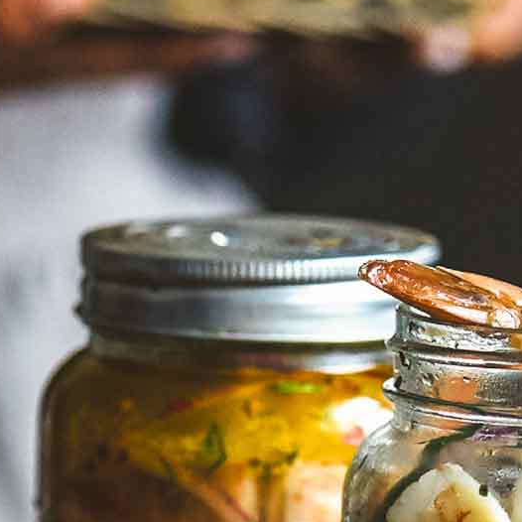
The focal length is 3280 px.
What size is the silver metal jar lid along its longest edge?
0.072m end to end.

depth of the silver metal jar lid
Roughly 0.660m from the viewpoint.

